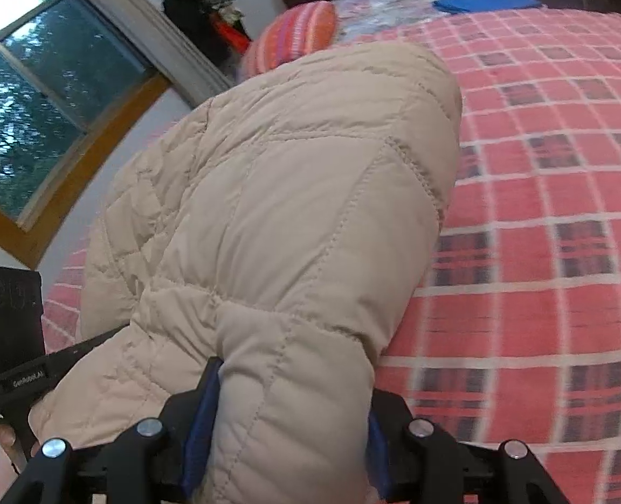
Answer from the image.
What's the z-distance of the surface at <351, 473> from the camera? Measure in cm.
Roughly 8.1cm.
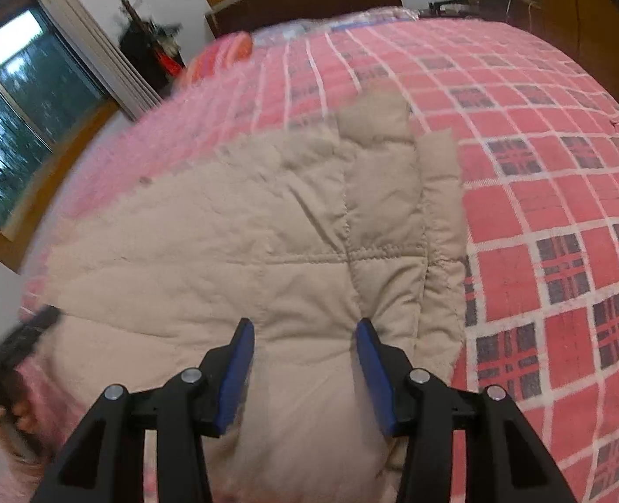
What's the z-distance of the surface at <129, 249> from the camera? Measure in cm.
Roughly 22.2cm.
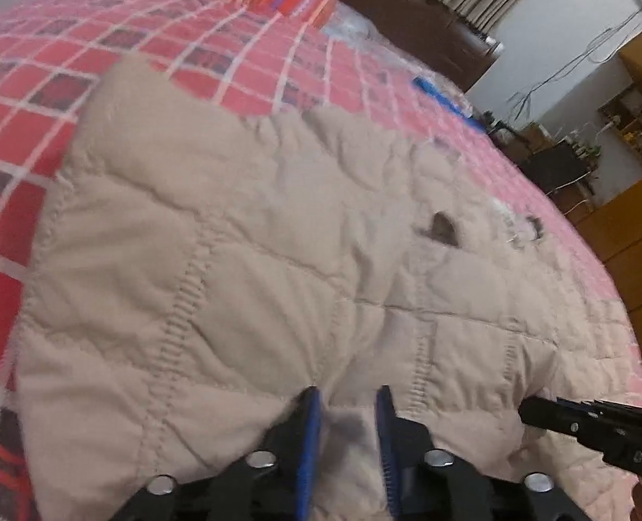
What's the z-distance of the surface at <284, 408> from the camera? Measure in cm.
Roughly 11.7cm.
